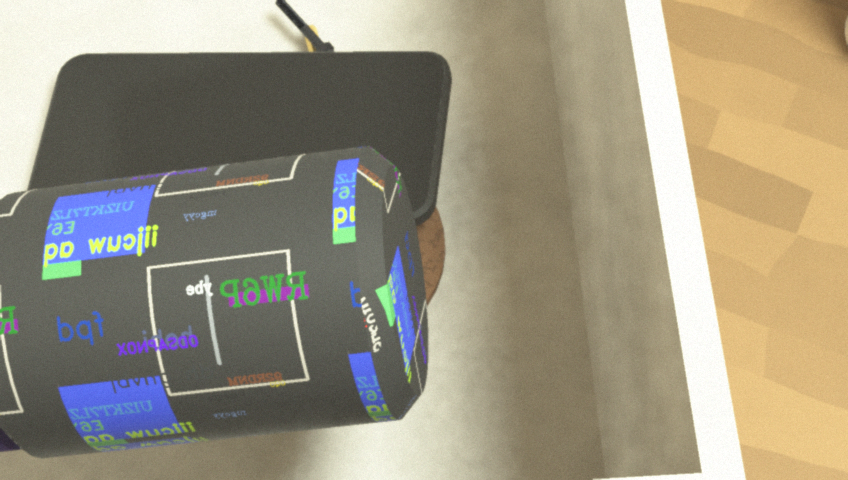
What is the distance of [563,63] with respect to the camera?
2.064ft

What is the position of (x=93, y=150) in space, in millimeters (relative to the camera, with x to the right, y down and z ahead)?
(-119, -32, 634)

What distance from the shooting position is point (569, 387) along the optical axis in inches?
23.22

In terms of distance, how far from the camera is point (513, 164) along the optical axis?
25.29 inches

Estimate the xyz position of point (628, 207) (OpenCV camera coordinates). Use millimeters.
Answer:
(56, -9, 481)

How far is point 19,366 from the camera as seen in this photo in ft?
1.510

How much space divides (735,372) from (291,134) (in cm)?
17.6

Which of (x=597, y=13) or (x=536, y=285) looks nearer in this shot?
(x=597, y=13)

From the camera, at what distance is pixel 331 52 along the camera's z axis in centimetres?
64.0

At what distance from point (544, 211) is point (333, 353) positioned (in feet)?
0.644

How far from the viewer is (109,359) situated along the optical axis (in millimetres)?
457

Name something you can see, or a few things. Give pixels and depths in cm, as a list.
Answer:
- phone [244, 113]: 63.1 cm

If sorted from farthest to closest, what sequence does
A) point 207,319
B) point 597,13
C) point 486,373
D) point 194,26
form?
point 194,26
point 486,373
point 597,13
point 207,319

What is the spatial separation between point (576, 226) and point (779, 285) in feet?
0.243

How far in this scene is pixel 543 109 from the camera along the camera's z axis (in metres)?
0.657

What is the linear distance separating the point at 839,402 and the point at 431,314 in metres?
0.141

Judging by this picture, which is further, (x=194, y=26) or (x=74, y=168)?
(x=194, y=26)

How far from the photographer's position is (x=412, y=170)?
60.7 cm
